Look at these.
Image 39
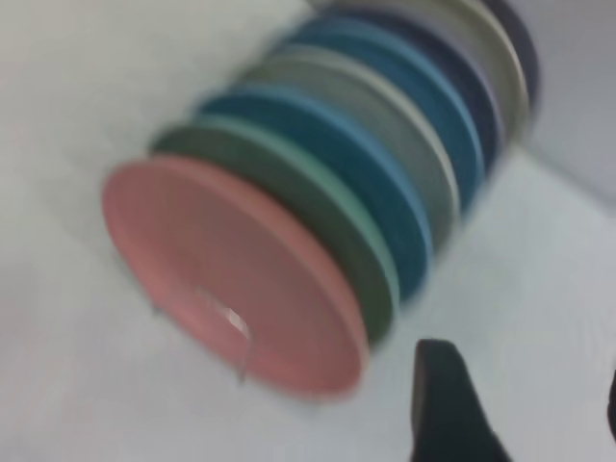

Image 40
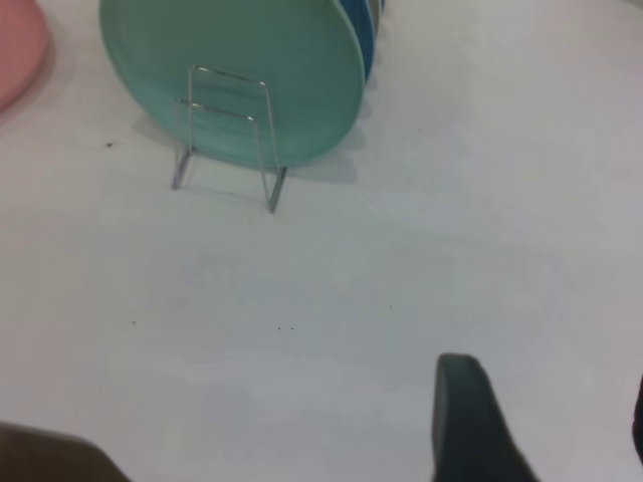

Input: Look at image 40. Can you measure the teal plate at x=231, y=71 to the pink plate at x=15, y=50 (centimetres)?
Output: about 24.9 cm
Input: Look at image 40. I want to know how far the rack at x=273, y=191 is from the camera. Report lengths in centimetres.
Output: about 51.8 cm
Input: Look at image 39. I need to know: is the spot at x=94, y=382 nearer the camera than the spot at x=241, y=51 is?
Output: yes
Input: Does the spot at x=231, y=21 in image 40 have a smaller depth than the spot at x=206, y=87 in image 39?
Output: yes
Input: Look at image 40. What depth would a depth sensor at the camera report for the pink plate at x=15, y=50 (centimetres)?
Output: about 57.3 cm
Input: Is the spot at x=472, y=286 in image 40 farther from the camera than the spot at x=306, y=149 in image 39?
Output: yes
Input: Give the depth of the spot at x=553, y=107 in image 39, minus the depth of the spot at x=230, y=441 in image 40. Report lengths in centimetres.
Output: 13.6 cm
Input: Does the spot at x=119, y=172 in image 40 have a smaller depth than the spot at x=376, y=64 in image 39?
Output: no
